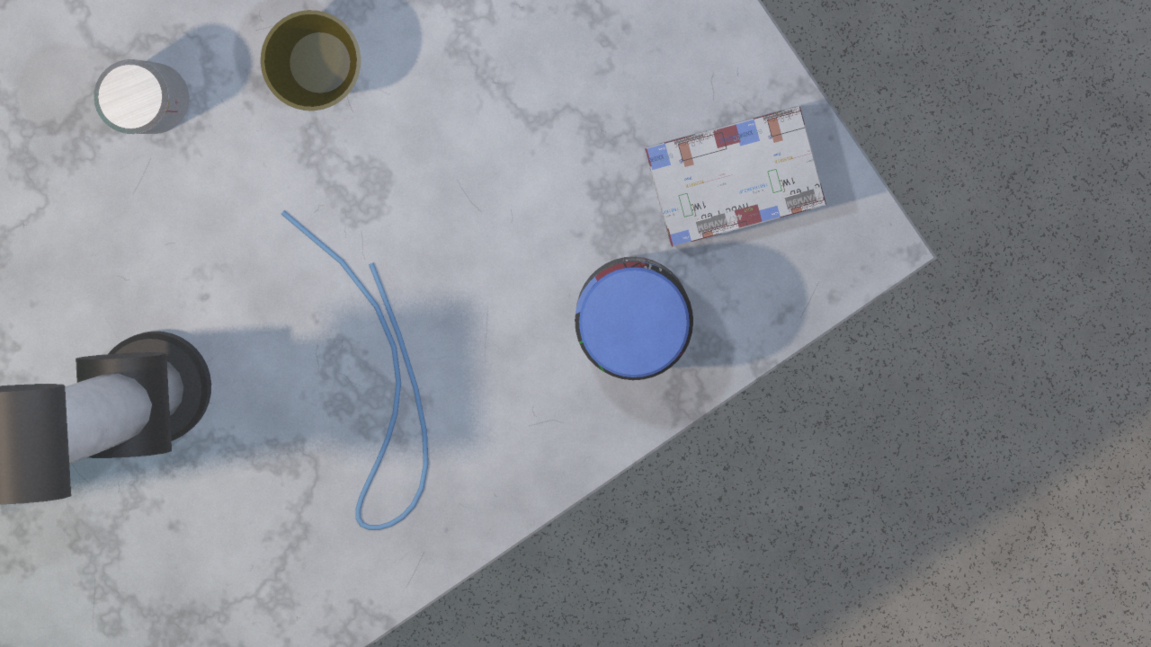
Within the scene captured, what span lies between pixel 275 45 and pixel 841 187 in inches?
17.09

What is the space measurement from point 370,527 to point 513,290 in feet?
0.68

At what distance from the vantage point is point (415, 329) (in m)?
2.63

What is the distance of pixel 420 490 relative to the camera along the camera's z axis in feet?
8.63

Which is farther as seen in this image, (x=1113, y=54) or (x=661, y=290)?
(x=1113, y=54)

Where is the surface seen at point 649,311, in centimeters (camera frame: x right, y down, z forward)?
(5.3, -0.9, 249.1)

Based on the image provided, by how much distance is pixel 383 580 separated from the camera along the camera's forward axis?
2639mm

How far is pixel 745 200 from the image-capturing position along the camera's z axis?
8.377ft

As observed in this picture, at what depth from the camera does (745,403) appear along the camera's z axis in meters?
3.54

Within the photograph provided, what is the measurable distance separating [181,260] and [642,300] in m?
0.37

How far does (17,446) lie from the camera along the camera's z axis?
6.992 feet

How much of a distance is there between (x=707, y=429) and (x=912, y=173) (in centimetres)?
33.0

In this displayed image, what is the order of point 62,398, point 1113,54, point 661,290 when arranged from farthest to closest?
point 1113,54 > point 661,290 > point 62,398

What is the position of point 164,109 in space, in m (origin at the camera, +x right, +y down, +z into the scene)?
(-0.292, -0.152, 2.490)

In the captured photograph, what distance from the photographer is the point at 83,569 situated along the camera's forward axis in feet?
8.66

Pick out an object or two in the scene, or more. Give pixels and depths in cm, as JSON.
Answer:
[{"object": "cup", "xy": [310, 60], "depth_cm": 261.4}]

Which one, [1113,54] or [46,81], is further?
[1113,54]

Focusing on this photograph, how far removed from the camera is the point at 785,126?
8.366ft
